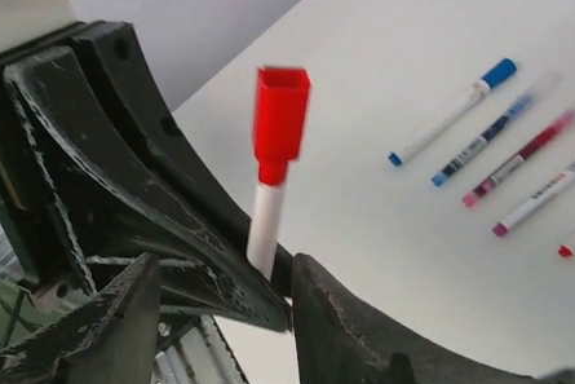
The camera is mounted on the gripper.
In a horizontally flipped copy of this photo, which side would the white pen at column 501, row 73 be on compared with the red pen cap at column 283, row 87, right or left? Left.
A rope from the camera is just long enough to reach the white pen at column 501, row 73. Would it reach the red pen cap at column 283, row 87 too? Yes.
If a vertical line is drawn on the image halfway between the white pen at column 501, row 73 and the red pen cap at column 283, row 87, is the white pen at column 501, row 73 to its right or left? Right.
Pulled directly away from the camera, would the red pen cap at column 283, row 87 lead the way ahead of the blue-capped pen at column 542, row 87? No.
